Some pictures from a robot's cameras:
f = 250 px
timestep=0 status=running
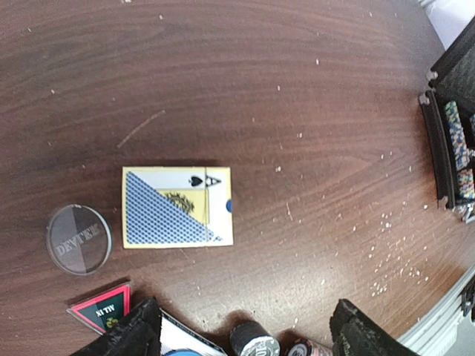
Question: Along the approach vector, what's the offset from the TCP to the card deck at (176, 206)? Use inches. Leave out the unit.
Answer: 4.2

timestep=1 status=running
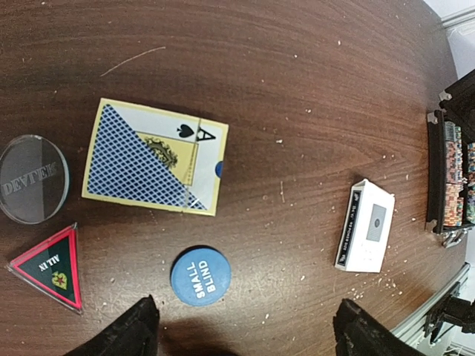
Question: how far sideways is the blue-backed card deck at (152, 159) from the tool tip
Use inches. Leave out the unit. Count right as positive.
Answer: -2.4

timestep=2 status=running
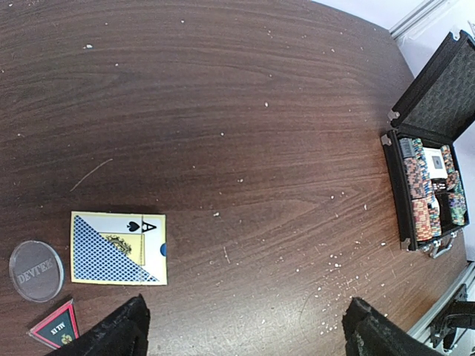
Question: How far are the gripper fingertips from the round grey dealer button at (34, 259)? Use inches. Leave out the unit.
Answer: 8.8

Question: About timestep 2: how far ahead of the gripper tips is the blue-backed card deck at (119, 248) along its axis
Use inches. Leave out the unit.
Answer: 3.8

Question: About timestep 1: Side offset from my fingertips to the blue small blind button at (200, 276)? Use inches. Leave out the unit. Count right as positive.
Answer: -1.4

